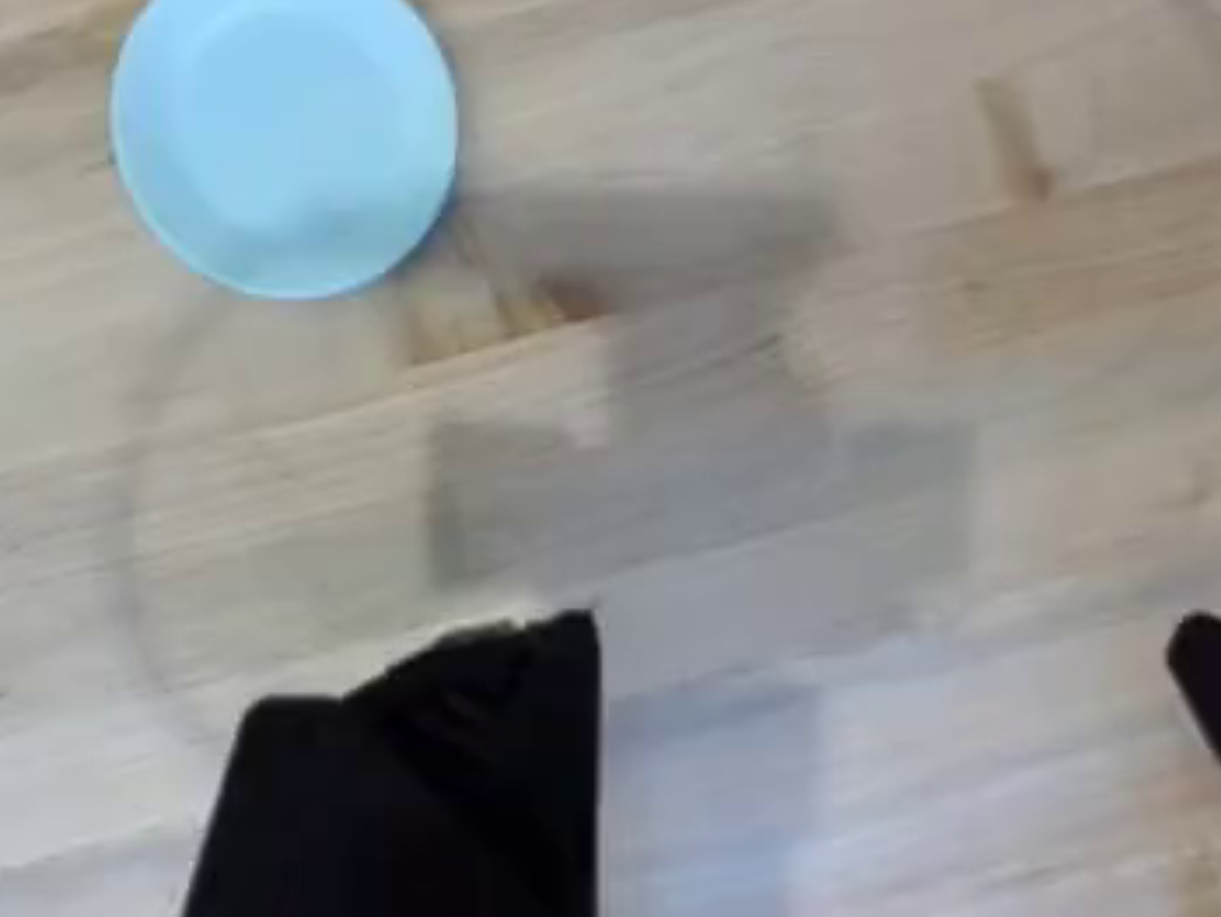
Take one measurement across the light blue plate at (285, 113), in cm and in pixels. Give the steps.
Real size ≈ 11.5 cm
Opposite edges: (110, 120), (456, 120)
Size in pixels = 456 - 110 = 346 px
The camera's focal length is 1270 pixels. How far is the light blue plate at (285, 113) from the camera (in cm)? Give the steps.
Depth = focal length · real size / size in pixels = 1270 · 11.5 / 346 = 42.2 cm
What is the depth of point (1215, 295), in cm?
46.5
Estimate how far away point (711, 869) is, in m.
0.487
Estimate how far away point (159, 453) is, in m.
0.450
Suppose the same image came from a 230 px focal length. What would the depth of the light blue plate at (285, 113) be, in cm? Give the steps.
Depth = focal length · real size / size in pixels = 230 · 11.5 / 346 = 7.6 cm
